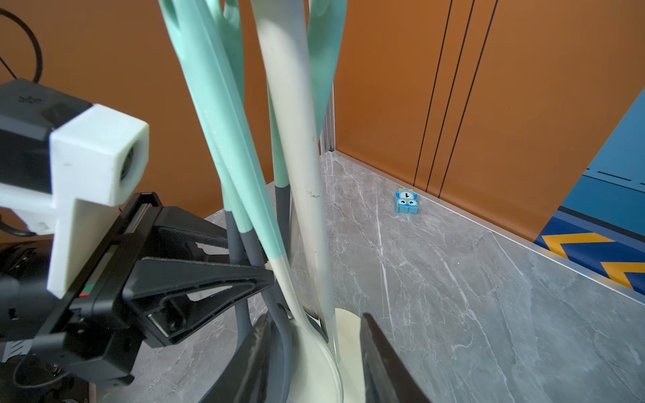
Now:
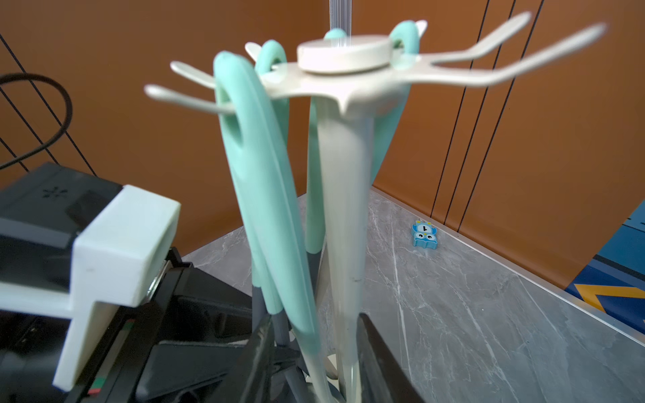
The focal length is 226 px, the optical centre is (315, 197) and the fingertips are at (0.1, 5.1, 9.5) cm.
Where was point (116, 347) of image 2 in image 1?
[102, 264]
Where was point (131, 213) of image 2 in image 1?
[101, 123]
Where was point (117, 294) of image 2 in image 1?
[94, 192]
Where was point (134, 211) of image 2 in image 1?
[103, 122]
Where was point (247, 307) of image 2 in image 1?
[223, 237]
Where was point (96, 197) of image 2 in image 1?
[68, 108]
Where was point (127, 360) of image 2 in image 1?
[112, 273]
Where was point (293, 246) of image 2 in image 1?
[240, 140]
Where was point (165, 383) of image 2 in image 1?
[149, 287]
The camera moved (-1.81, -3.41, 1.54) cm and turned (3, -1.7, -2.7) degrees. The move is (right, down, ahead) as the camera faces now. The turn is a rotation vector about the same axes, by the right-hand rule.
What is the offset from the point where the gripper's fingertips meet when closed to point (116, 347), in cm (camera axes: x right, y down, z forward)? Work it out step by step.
Same point in image 1: (102, 264)
Lens distortion: small
Corrected for the turn = (102, 264) rotated by (-3, 1.7, 2.7) degrees = (108, 265)
Shift in y = 265 - 347 = -82 px
Pixels from centre = 265 - 197 = 68 px
Depth = (focal length * move down - pixels from centre * move ahead) / shift = (226 * (-3.41) - 68 * 1.54) / (-82) = (-770.66 - 104.72) / (-82) = -875.38 / (-82) = 10.7 cm
Right of the camera ~ -9.5 cm
Down from the camera ~ 6.6 cm
From the fingertips = (right, down, depth) - fingertips = (-9.5, 6.6, 10.7) - (0.1, 5.1, 9.5) = (-9.6, 1.5, 1.2) cm
Between the fingers? no
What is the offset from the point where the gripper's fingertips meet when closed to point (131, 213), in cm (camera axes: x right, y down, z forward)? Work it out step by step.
Same point in image 1: (101, 123)
Lens distortion: small
Corrected for the turn = (101, 123) rotated by (-3, 1.7, 2.7) degrees = (120, 128)
Shift in y = 128 - 213 = -85 px
Pixels from centre = 128 - 197 = -69 px
Depth = (focal length * move down - pixels from centre * move ahead) / shift = (226 * (-3.41) - (-69) * 1.54) / (-85) = (-770.66 - (-106.26)) / (-85) = -664.4 / (-85) = 7.8 cm
Right of the camera = (x - centre x) * depth / focal length = (131 - 315) * 7.8 / 226 = -6.4 cm
Down from the camera = (y - centre y) * depth / focal length = (213 - 197) * 7.8 / 226 = 0.6 cm
From the fingertips = (right, down, depth) - fingertips = (-6.4, 0.6, 7.8) - (0.1, 5.1, 9.5) = (-6.5, -4.5, -1.7) cm
Between the fingers? no
